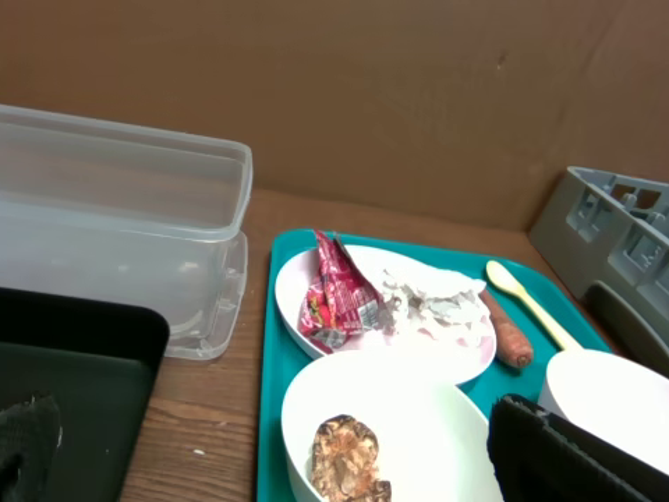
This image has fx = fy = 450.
What is the current distance between the fingertips and the red wrapper, in cm? Reply in plain English.
The gap is 27.3 centimeters.
After a 30 centimeters push forward along its pointing axis, is the end effector still shy of the bowl seen at (375, 385)? True or false?
false
How far to the side of the end effector does the bowl seen at (375, 385) lie, in cm? Reply in plain English.
Approximately 6.3 centimeters right.
